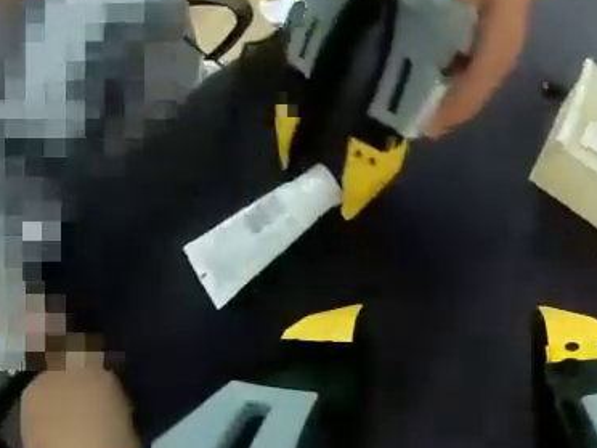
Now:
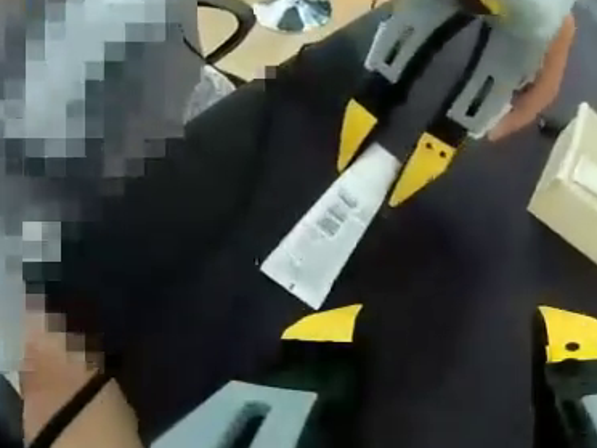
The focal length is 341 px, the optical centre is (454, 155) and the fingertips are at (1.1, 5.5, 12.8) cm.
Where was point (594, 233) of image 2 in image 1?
out of view
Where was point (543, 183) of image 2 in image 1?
[546, 150]
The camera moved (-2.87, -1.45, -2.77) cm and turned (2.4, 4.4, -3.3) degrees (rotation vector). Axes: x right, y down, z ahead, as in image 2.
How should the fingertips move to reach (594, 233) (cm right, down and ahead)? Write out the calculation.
In image 1: out of view, so can't triangulate
Depth ≈ 29.4 cm
Right of the camera ≈ 13.1 cm
Down from the camera ≈ 7.3 cm
From the fingertips = (right, down, depth) − fingertips = (13.1, 7.3, 29.4) − (1.1, 5.5, 12.8) = (12.0, 1.8, 16.6) cm
Between the fingers? no
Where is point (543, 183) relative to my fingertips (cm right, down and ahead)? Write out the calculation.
In image 1: (546, 150)
Lens distortion: small
Corrected for the turn = (546, 150) rotated by (-2.4, -4.4, 3.3) degrees = (518, 169)
Parallax in x = 518 − 543 = -25 px
Pixels from centre = 518 − 454 = 64 px
Depth = (focal length × move right − pixels from centre × move ahead) / parallax = (341 × (-2.87) − 64 × (-2.77)) / (-25) = (-978.67 − (-177.28)) / (-25) = -801.39 / (-25) = 32.1 cm
Right of the camera ≈ 8.5 cm
Down from the camera ≈ 2.8 cm
From the fingertips = (right, down, depth) − fingertips = (8.5, 2.8, 32.1) − (1.1, 5.5, 12.8) = (7.4, -2.7, 19.3) cm
Between the fingers? no
